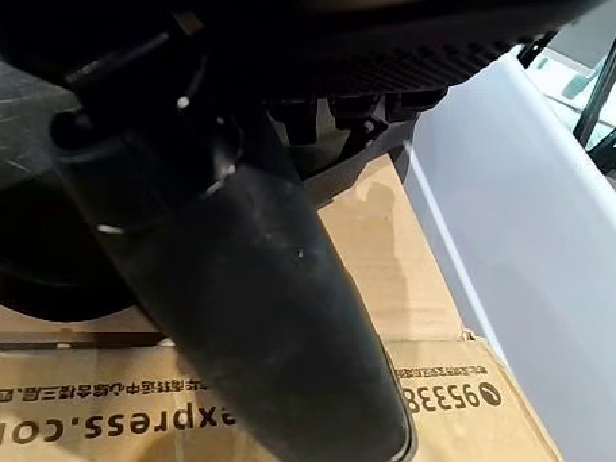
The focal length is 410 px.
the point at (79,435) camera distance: 9.1 centimeters.
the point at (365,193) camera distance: 19.6 centimeters.
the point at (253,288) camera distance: 6.2 centimeters.
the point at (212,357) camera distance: 6.4 centimeters.
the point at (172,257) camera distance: 5.7 centimeters.
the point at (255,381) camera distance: 6.8 centimeters.
